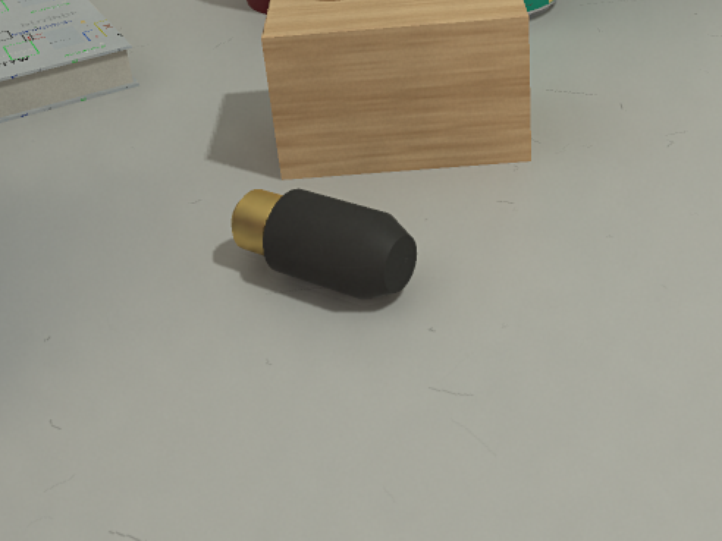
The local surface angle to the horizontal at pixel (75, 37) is 0 degrees.
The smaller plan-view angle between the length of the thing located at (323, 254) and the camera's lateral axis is 35 degrees.
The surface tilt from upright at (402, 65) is 0 degrees.
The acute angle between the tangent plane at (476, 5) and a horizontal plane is 0 degrees.
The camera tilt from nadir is 56 degrees.
